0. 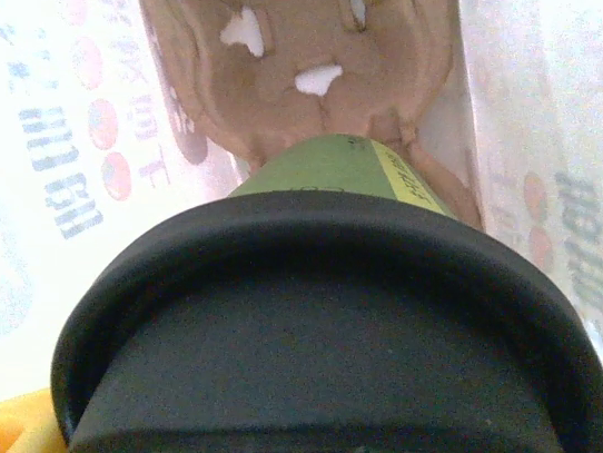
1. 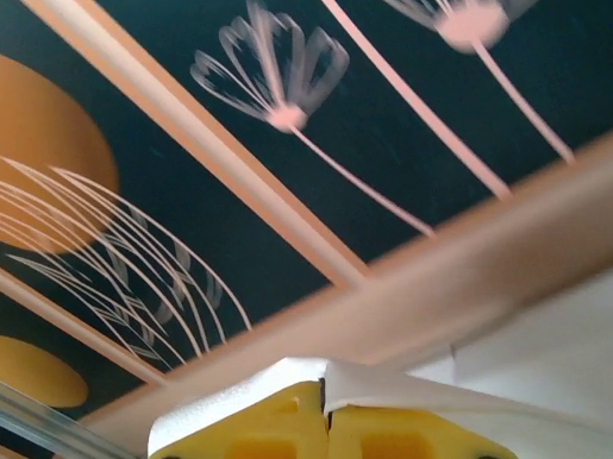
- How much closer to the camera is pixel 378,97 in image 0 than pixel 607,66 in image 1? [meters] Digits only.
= 0.146
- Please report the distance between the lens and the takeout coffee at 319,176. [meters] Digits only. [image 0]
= 0.101
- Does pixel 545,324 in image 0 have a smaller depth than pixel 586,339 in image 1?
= yes
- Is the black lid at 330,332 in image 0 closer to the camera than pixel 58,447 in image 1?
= yes
